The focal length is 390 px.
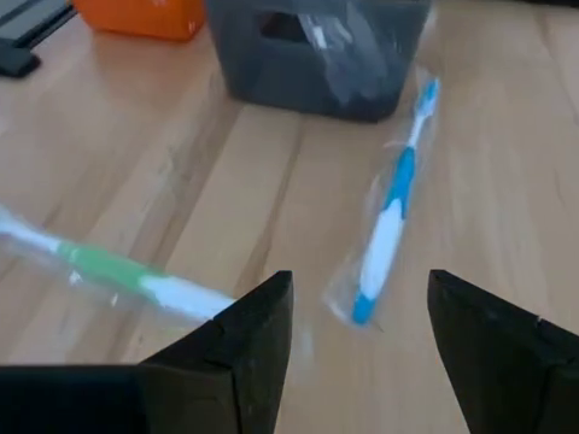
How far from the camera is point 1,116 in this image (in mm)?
272

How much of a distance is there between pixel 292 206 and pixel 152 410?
0.594ft

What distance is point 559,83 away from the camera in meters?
0.29

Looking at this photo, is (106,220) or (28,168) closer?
(106,220)

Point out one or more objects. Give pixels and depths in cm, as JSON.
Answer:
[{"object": "wrapped blue toothbrush", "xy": [390, 229], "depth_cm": 20.3}, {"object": "grey bin", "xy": [319, 54], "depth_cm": 23.2}]

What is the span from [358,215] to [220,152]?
0.10 metres

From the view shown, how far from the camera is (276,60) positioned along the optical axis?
0.801 feet

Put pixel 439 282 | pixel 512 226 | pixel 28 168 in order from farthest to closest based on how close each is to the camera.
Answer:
pixel 28 168
pixel 512 226
pixel 439 282

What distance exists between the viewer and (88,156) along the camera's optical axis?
245 mm

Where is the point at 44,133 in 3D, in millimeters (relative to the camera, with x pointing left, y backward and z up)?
(155, -260, 53)

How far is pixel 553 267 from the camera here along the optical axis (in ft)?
0.61

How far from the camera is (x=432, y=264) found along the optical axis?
0.19 m

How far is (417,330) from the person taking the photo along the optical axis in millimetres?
168

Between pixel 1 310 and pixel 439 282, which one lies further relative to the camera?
pixel 1 310

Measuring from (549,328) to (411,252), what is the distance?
130mm

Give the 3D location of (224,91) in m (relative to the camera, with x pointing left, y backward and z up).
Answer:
(0.046, -0.288, 0.092)

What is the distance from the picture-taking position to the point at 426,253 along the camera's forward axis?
19.3 cm

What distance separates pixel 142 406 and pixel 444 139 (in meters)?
0.25
